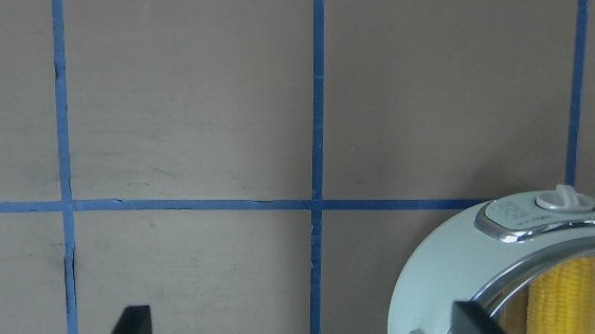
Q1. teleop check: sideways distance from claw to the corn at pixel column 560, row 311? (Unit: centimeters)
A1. 22.4cm to the right, approximately.

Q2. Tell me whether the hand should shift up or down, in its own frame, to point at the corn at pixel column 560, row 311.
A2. Move down.

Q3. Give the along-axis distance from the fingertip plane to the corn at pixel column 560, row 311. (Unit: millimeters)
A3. Approximately 213mm.

